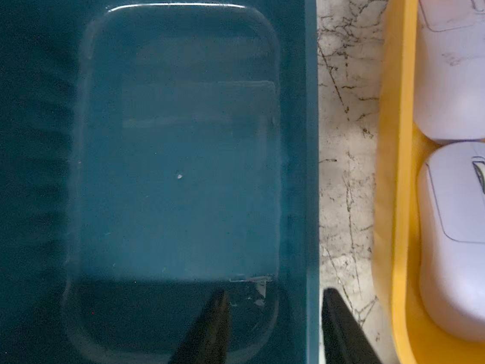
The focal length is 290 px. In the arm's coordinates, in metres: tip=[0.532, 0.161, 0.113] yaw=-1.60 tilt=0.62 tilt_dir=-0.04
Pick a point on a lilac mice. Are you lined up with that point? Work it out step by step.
Lilac mice: at (474, 239)
Going straight down, the gripper lands at: (278, 256)
Error right in the picture ≈ 0.103 m
Error up in the picture ≈ 0.016 m
Picture right, in the arm's axes = (cos(yaw), sin(yaw)) = (cos(-1.60), sin(-1.60)) = (-0.029, -1.000)
Picture up, in the arm's axes = (-sin(yaw), cos(yaw)) = (1.000, -0.029)
Move = error right × picture right + error up × picture up = 0.103 × (-0.029, -1.000) + 0.016 × (1.000, -0.029) = (0.013, -0.103) m
New position = tip + move = (0.532, 0.161) + (0.013, -0.103) = (0.545, 0.058) m
Distance to move = √(0.013² + (-0.103)²) = 0.104 m
Lined up (within 0.02 m)? 0.104 ≥ 0.02, so no
